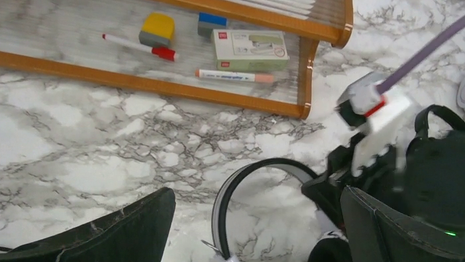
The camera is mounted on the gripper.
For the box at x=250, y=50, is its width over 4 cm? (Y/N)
Y.
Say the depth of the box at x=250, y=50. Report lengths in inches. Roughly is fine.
About 17 in.
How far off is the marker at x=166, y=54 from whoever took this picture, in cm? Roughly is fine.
About 43 cm.
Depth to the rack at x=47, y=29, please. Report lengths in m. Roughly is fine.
About 0.42 m.
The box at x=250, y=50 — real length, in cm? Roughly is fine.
About 11 cm.
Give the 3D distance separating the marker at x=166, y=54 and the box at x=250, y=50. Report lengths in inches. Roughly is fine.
About 5 in.
